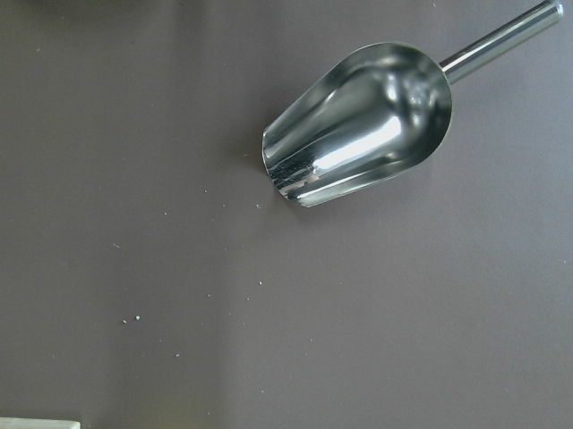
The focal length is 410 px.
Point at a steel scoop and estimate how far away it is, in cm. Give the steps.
Location: (374, 116)
Edges: (375, 44), (447, 130)
Size in pixels = sqrt((447 - 375)**2 + (130 - 44)**2) = 112 px
Real size ~ 8.1 cm
Depth = focal length * real size / size in pixels = 410 * 8.1 / 112 = 29.7 cm
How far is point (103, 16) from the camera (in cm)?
34.0
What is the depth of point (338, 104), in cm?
31.0
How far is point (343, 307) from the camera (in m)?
0.333
